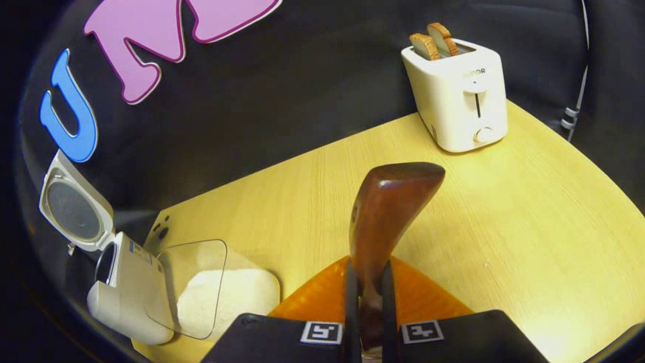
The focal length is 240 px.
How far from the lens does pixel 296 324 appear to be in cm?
7.2

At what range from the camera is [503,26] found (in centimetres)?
25.6

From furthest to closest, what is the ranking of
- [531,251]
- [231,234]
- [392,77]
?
[231,234]
[392,77]
[531,251]

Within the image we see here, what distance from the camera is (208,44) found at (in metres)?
0.297

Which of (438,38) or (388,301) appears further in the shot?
(438,38)

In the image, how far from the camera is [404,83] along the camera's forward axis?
41.8cm

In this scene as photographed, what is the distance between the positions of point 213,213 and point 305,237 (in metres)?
0.328

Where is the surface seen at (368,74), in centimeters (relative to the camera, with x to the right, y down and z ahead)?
(8.3, -23.2, 40.1)

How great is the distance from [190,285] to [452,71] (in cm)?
55.9

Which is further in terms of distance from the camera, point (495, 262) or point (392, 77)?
point (392, 77)

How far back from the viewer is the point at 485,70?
219 millimetres

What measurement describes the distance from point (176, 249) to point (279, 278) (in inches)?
6.89

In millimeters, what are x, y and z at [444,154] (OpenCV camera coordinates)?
(200, -48, 347)

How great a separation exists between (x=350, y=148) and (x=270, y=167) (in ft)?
0.719

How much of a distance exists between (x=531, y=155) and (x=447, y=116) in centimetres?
15.4

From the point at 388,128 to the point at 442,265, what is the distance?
349mm

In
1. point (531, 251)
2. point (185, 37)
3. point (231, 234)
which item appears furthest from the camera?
point (231, 234)

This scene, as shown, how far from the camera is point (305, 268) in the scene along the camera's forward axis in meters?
0.324

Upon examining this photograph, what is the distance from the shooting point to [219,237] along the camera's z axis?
489 millimetres

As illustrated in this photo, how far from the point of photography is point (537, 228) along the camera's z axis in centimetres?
18.5

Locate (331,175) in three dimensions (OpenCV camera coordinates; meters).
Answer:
(0.017, -0.013, 0.456)

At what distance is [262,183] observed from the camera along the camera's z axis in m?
0.556

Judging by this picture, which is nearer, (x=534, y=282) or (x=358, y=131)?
(x=534, y=282)
